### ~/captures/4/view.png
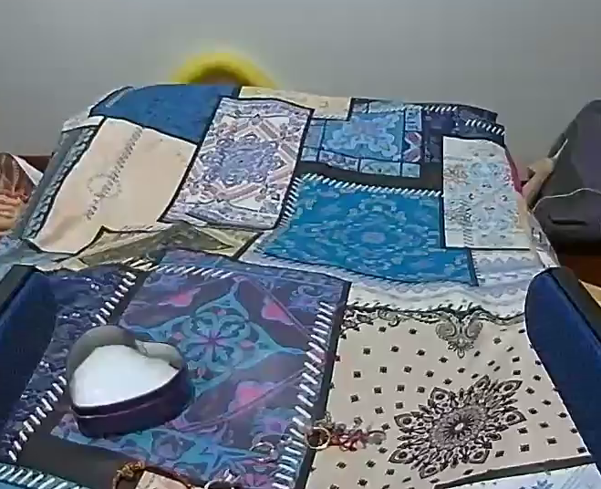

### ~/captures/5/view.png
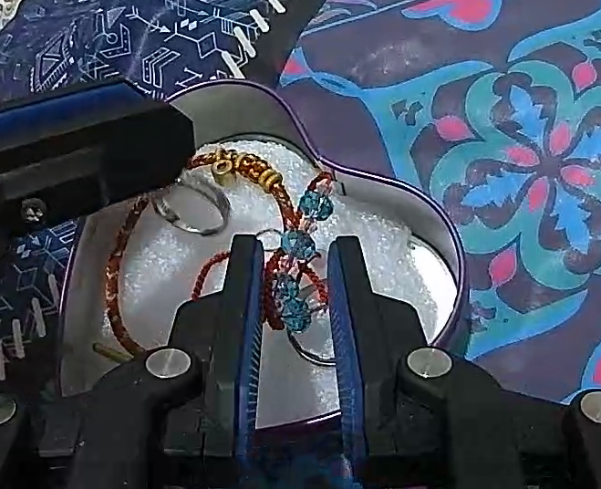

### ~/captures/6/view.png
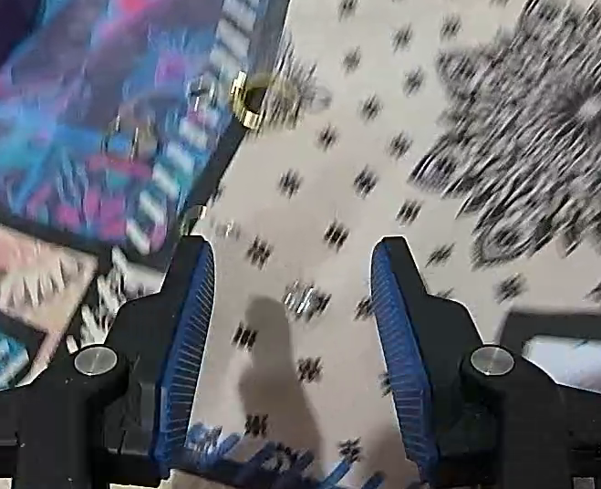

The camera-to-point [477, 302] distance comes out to 0.129 metres.
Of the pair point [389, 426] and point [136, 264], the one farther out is point [136, 264].
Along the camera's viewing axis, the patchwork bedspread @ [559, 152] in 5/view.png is 0.147 metres out.
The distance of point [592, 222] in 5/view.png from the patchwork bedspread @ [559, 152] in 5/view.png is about 0.022 metres.
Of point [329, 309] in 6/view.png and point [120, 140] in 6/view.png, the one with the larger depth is point [120, 140] in 6/view.png.
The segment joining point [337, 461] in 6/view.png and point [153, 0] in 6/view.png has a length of 0.171 metres.
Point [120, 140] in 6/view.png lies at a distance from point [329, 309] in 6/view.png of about 0.092 metres.
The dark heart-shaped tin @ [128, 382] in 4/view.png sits 0.427 metres from the camera.
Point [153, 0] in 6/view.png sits 0.194 metres from the camera.
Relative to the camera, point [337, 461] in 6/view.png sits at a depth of 0.137 metres.
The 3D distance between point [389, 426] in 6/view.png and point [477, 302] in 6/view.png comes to 0.036 metres.
